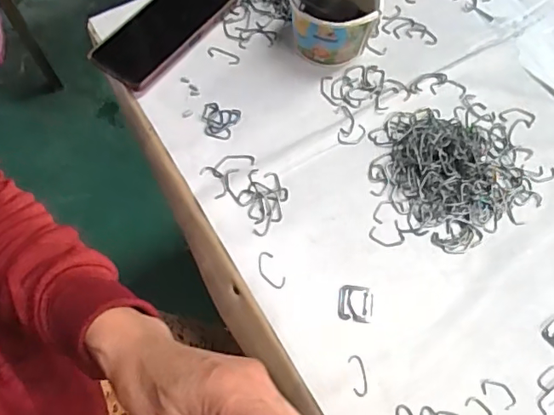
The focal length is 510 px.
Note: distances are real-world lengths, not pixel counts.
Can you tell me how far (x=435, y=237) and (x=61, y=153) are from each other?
1.182 metres

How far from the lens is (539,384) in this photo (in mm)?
437

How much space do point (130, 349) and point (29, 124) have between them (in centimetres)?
133.3

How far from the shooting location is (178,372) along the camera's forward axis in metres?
0.254

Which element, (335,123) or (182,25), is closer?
(335,123)

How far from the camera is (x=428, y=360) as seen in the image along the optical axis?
0.444 meters

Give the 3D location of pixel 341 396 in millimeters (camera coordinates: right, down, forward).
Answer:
(55, 161, 432)

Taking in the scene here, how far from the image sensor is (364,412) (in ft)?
1.403

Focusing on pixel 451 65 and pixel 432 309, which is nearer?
pixel 432 309

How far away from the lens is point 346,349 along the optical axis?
44.8cm

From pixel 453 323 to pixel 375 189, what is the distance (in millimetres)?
146

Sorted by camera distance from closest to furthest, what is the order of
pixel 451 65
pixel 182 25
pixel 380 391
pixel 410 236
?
pixel 380 391 < pixel 410 236 < pixel 451 65 < pixel 182 25

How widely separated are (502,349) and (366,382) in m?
0.126

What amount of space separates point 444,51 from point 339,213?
0.765ft

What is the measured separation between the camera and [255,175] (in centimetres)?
50.5

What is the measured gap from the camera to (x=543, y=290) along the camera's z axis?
1.535ft

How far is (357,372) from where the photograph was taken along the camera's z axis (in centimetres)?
44.1

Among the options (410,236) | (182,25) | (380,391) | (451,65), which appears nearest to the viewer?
(380,391)

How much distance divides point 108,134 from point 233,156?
3.010 feet

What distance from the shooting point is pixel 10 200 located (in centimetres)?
36.1

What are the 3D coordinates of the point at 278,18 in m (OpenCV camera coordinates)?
(0.002, -0.216, 0.579)

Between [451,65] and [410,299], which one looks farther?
[451,65]

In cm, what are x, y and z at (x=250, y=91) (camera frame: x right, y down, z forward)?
(-2.8, -12.4, 54.4)
